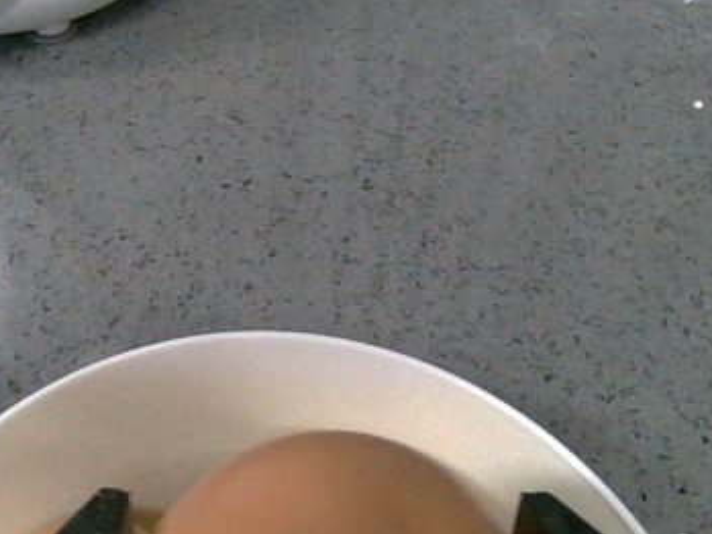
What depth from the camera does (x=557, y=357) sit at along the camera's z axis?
20.4cm

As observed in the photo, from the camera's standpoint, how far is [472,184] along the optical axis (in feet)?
0.82

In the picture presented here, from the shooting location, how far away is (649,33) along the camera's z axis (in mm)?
318

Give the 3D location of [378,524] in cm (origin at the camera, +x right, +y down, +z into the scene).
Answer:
(0.2, 2.7, 8.4)

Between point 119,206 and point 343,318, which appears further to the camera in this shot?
point 119,206

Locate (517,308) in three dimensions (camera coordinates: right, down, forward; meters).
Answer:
(0.041, 0.011, 0.215)

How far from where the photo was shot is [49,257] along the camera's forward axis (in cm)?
21.3

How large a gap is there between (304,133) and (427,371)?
0.471ft

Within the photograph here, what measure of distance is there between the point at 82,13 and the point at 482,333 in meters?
0.18

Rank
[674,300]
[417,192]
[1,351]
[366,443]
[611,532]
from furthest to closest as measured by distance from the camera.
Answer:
[417,192] → [674,300] → [1,351] → [611,532] → [366,443]

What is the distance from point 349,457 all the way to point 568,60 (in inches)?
9.51

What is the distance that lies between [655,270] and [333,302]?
0.09m

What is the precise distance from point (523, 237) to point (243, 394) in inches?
4.78

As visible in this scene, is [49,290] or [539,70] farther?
[539,70]

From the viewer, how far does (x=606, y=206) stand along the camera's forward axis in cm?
24.6

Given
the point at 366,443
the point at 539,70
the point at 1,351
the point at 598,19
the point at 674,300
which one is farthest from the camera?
the point at 598,19

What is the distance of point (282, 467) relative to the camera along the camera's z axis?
0.293 ft

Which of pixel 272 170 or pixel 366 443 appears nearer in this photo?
pixel 366 443

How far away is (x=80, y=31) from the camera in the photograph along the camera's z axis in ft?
0.97

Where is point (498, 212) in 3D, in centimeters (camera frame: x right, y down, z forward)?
(4.0, -1.5, 24.1)

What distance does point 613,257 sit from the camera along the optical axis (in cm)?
23.1

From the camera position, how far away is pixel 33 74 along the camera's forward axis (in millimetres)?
275
